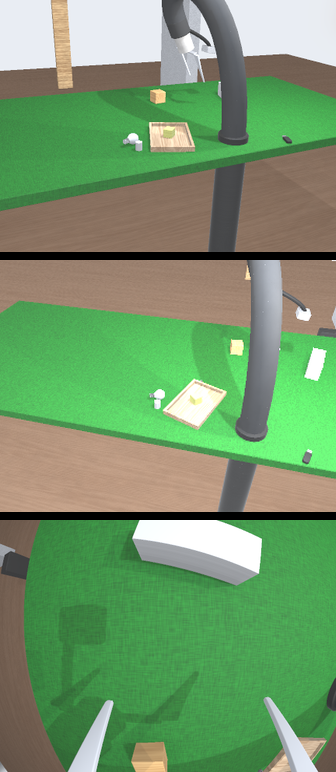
In terms of distance from the camera, does the tray at (308, 747) exceed the cube at (149, 757)? Return JSON. -> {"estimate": true}
what is distance of the surface at (230, 572) to the camera
Use cm. Return JSON. -> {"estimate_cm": 14.2}
What depth does the camera see the surface at (156, 620) at in cm? Return JSON. -> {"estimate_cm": 18.0}
